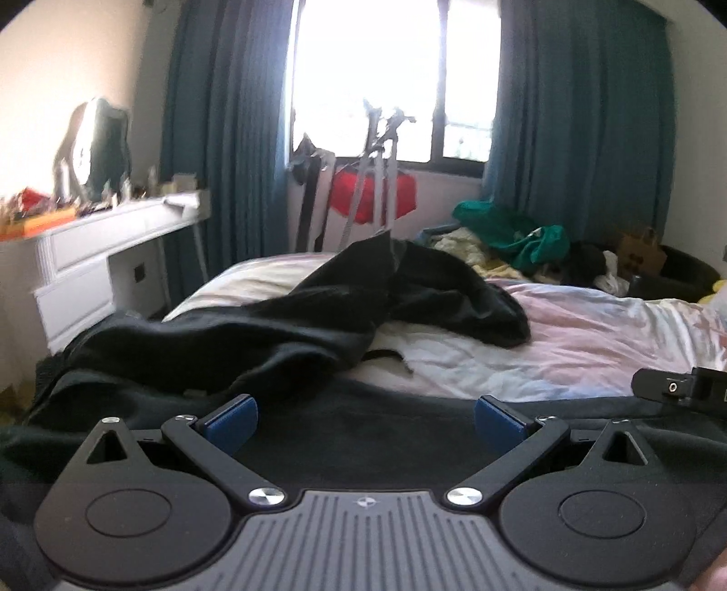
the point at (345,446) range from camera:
30 centimeters
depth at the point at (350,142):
186 centimeters
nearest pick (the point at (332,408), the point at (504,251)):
the point at (332,408)
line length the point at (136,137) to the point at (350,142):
131 centimeters
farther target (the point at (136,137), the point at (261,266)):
the point at (136,137)
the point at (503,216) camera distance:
160 centimeters
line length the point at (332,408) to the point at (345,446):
5 centimeters
